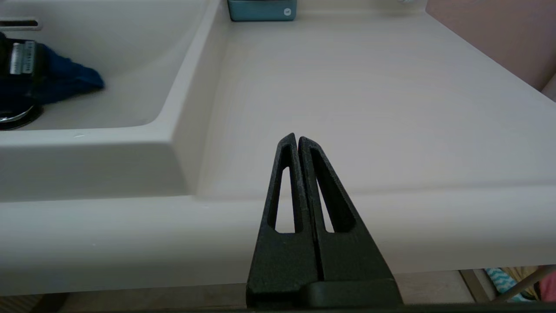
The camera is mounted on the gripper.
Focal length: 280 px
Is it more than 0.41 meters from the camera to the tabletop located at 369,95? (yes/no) No.
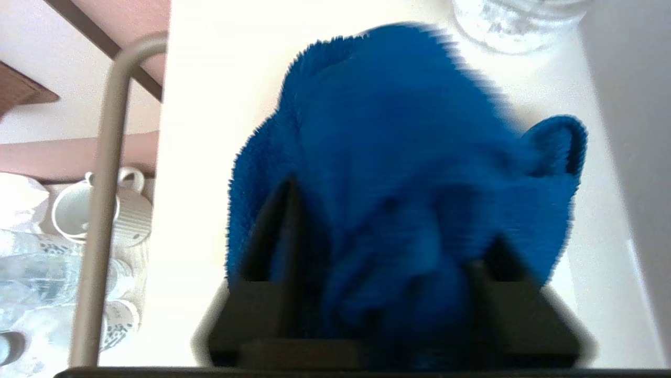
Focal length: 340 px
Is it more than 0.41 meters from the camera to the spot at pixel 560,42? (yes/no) No.
